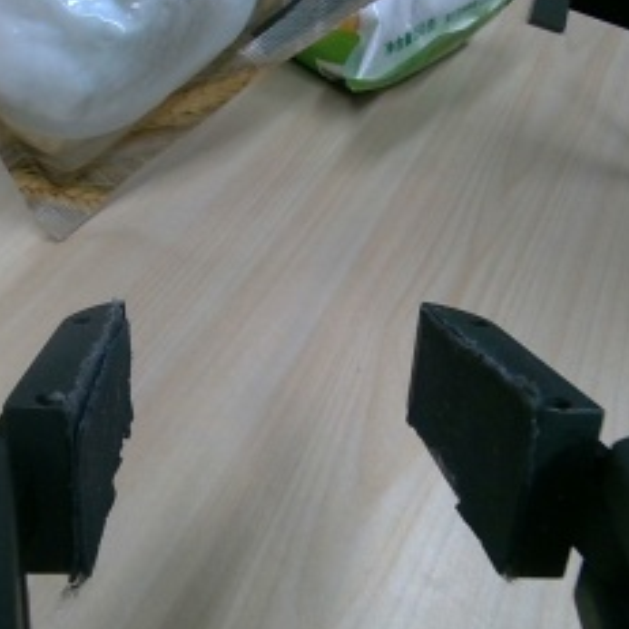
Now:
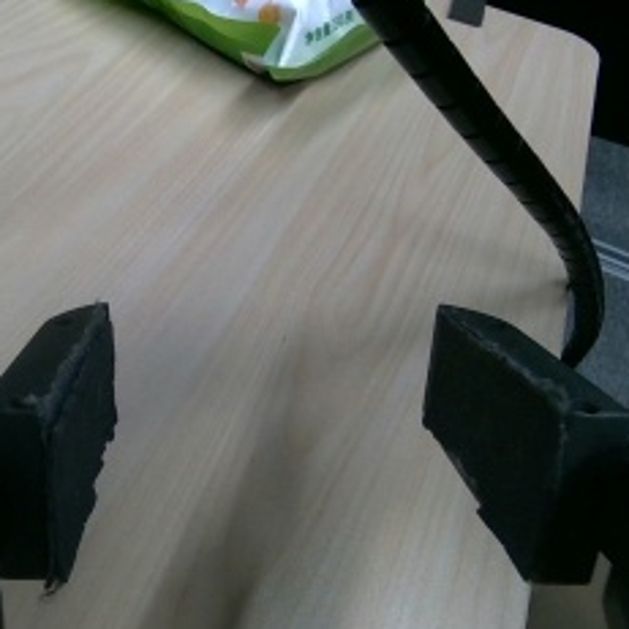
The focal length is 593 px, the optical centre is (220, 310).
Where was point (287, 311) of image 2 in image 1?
[361, 338]
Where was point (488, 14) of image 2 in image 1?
[571, 20]
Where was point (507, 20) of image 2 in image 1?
[592, 26]
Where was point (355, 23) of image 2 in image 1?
[437, 31]
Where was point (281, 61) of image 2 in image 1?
[360, 72]
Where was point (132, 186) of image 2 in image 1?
[203, 198]
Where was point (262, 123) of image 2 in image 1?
[336, 135]
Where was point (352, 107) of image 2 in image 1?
[428, 119]
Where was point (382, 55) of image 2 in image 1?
[460, 62]
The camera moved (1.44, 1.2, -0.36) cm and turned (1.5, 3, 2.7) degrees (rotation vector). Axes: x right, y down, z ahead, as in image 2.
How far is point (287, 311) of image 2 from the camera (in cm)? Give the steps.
In image 1: (361, 338)
Lens distortion: small
Without the rotation = (361, 338) rotated by (-1.5, -3, -2.7) degrees = (330, 347)
Disparity in x = 330 − 287 = 43 px
Pixels from centre = 330 − 220 = 110 px
Depth = (focal length × move right − pixels from centre × move ahead) ÷ disparity = (593 × 1.44 − 110 × (-0.36)) ÷ 43 = (853.92 − (-39.6)) ÷ 43 = 893.52 ÷ 43 = 20.8 cm
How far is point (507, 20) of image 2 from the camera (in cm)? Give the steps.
In image 1: (592, 26)
Lens distortion: small
Without the rotation = (592, 26) rotated by (-1.5, -3, -2.7) degrees = (533, 37)
Disparity in x = 533 − 507 = 26 px
Pixels from centre = 533 − 220 = 313 px
Depth = (focal length × move right − pixels from centre × move ahead) ÷ disparity = (593 × 1.44 − 313 × (-0.36)) ÷ 26 = (853.92 − (-112.68)) ÷ 26 = 966.6 ÷ 26 = 37.2 cm
